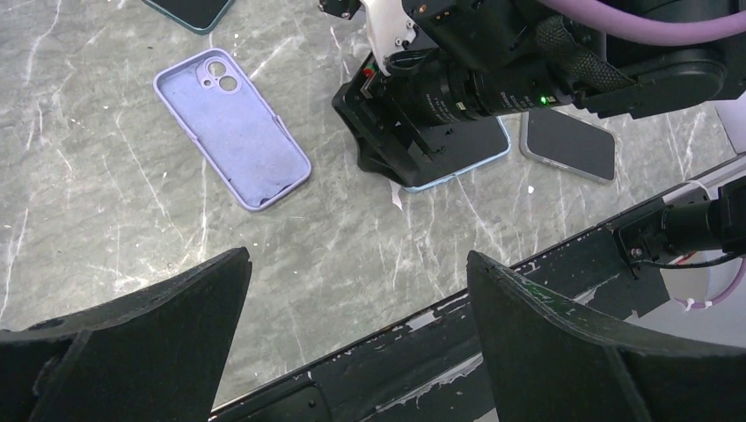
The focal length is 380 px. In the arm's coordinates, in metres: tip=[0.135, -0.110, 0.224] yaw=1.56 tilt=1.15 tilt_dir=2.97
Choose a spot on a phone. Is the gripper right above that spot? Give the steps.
Phone: pixel (568, 144)
Where the gripper would land: (284, 283)
Error right in the image ≈ 0.340 m
Error up in the image ≈ 0.184 m
Image right, in the arm's axes = (cos(yaw), sin(yaw)) = (cos(1.56), sin(1.56)) = (0.011, 1.000)
Image up, in the arm's axes = (-sin(yaw), cos(yaw)) = (-1.000, 0.011)
Move = error right × image right + error up × image up = 0.340 × (0.011, 1.000) + 0.184 × (-1.000, 0.011) = (-0.180, 0.342) m
Target = tip + move = (0.135, -0.110) + (-0.180, 0.342) = (-0.045, 0.232) m
Distance to move = √((-0.180)² + 0.342²) = 0.386 m
Lined up (within 0.02 m)? 0.386 ≥ 0.02, so no
